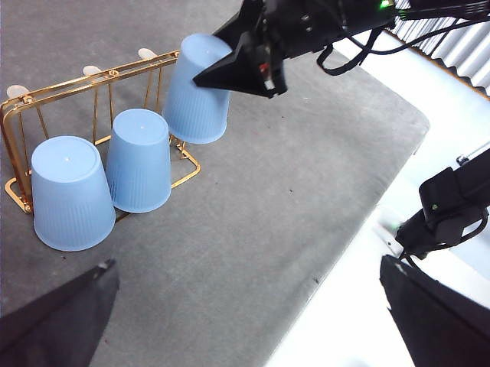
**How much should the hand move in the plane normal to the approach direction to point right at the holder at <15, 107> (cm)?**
20.9 cm left; 2.7 cm up.

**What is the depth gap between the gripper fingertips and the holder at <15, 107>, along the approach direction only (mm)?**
207 mm.

